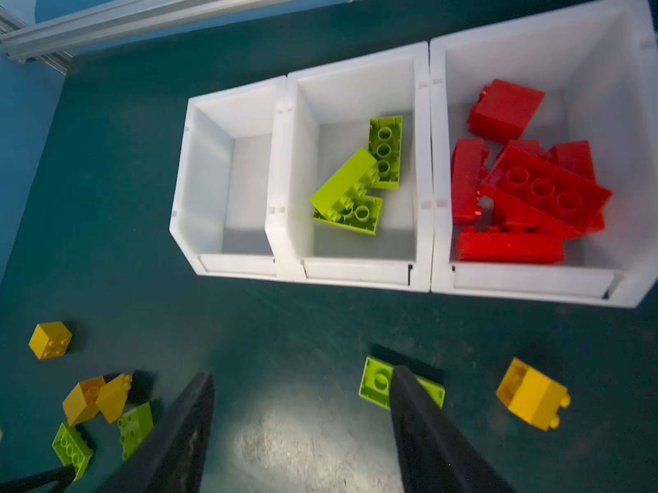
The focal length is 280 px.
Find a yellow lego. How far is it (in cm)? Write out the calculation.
Location: (532, 394)
Opposite edges: (520, 418), (545, 375)
Size in pixels = √((545 − 520)² + (418 − 375)²) = 50 px
True size ≈ 3.2 cm
Depth = focal length × true size ÷ size in pixels = 280 × 3.2 ÷ 50 = 17.9 cm
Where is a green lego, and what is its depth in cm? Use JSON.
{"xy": [71, 449], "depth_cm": 36.7}
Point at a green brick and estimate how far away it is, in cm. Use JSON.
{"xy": [384, 127], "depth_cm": 26.5}
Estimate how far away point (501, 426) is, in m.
0.217
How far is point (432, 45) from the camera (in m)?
0.212
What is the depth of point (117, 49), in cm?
52.7
